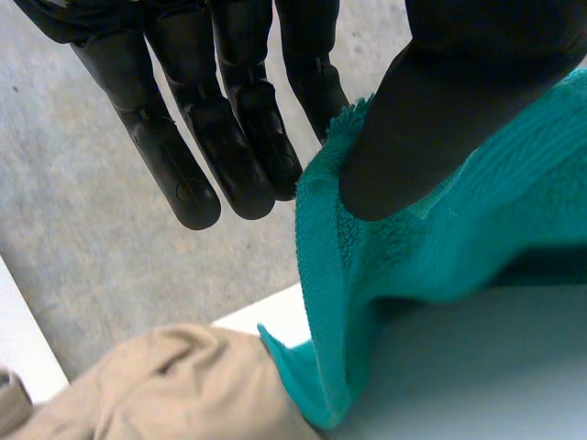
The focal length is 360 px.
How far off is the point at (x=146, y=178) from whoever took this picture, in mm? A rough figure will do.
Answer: 592 millimeters
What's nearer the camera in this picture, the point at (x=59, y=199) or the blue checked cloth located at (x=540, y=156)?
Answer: I can't find the blue checked cloth in this picture.
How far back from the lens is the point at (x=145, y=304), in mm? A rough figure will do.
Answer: 608 millimeters
